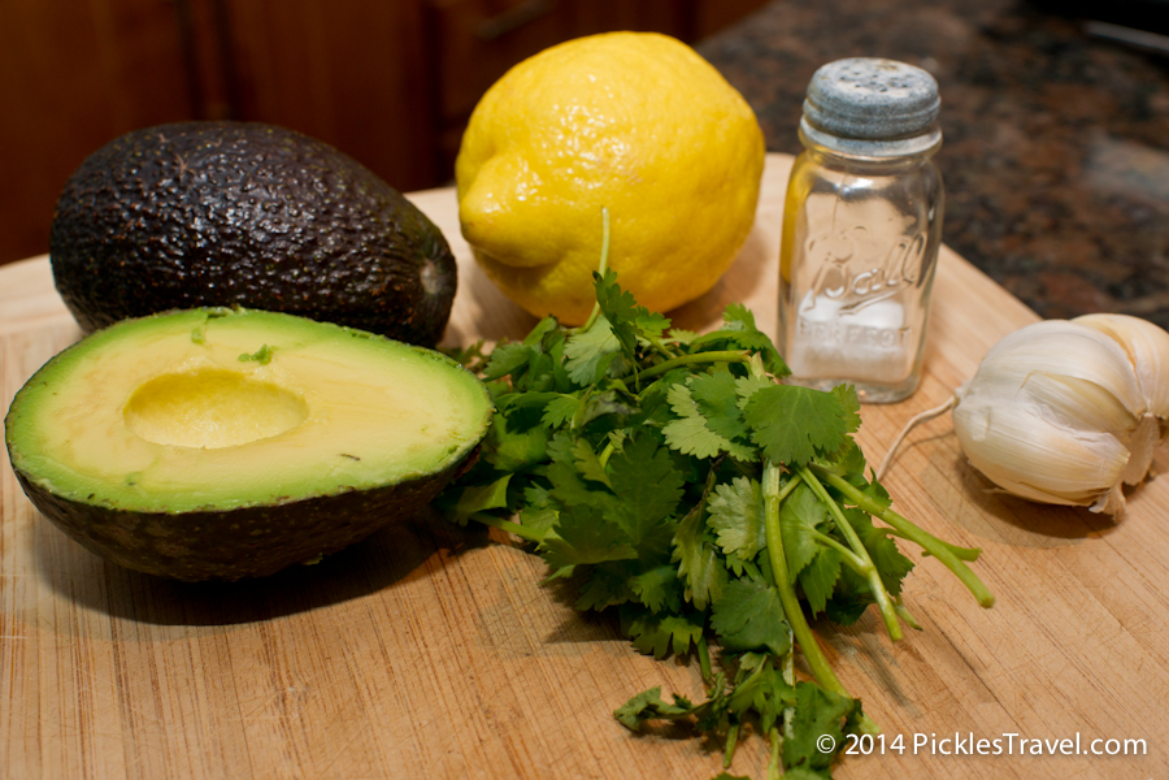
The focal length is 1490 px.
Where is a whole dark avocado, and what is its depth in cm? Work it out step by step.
Position in the image: (244, 232)
Opposite edges: (57, 208), (455, 263)
Size in pixels = √((455 - 57)² + (263 - 208)²) = 402 px
Actual size ≈ 9.1 cm
Depth = focal length · actual size / size in pixels = 1490 · 9.1 / 402 = 33.7 cm
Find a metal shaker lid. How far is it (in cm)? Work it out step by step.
Position in the image: (872, 107)
Opposite edges: (804, 103), (939, 111)
Size in pixels = √((939 - 804)² + (111 - 103)²) = 135 px
Actual size ≈ 3.0 cm
Depth = focal length · actual size / size in pixels = 1490 · 3.0 / 135 = 33.1 cm
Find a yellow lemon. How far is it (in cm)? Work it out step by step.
Position in the image: (616, 165)
Opposite edges: (460, 217), (759, 131)
Size in pixels = √((759 - 460)² + (217 - 131)²) = 311 px
Actual size ≈ 7.4 cm
Depth = focal length · actual size / size in pixels = 1490 · 7.4 / 311 = 35.5 cm
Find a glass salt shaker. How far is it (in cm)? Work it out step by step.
Position in the image: (861, 229)
Opposite edges: (859, 395), (874, 60)
Size in pixels = √((874 - 859)² + (395 - 60)²) = 335 px
Actual size ≈ 7.9 cm
Depth = focal length · actual size / size in pixels = 1490 · 7.9 / 335 = 35.1 cm
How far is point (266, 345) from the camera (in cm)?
31.5
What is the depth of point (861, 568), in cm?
28.8
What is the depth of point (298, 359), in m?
0.312
